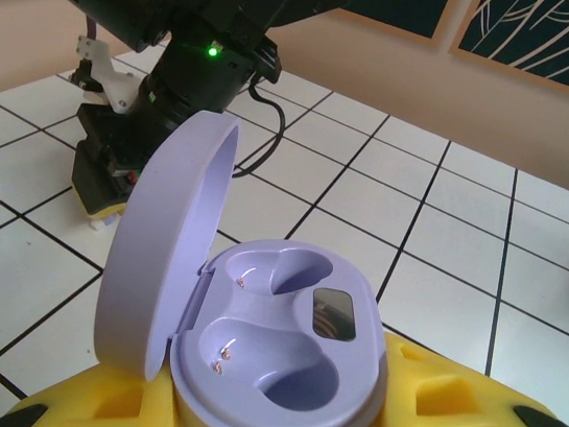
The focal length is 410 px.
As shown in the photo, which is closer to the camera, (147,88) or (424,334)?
(147,88)

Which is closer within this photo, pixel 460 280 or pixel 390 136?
pixel 460 280

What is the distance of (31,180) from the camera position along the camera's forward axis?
0.385 meters

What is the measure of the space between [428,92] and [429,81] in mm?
17

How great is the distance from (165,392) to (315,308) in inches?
1.33

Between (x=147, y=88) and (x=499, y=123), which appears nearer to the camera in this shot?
(x=147, y=88)

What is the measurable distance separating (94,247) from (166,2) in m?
0.208

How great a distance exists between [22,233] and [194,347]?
0.336 metres

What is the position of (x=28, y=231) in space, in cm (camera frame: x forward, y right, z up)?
(34.1, -21.9, -1.5)

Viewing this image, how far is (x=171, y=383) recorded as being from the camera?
0.068 meters

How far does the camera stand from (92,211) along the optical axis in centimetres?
31.6

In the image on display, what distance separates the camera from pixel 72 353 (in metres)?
0.273

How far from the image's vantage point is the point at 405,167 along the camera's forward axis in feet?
1.811

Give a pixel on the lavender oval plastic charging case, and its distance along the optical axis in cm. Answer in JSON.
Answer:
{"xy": [277, 376], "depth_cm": 7.6}

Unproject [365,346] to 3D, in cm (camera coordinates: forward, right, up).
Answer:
(7.7, 1.5, -2.4)

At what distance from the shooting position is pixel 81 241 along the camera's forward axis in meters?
0.344

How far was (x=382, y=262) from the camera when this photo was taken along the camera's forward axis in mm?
406

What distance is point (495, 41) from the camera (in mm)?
608
